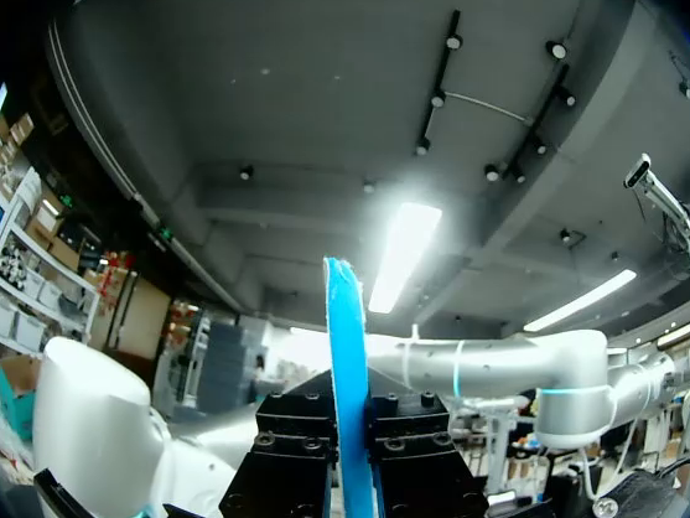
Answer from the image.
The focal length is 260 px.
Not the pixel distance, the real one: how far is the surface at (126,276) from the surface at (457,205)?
4.84 meters
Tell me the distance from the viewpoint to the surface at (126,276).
3.16 meters
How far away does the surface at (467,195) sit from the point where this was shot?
2.45 meters
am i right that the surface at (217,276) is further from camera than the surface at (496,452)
Yes
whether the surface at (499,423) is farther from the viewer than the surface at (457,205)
No
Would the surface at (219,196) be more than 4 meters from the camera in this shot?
No
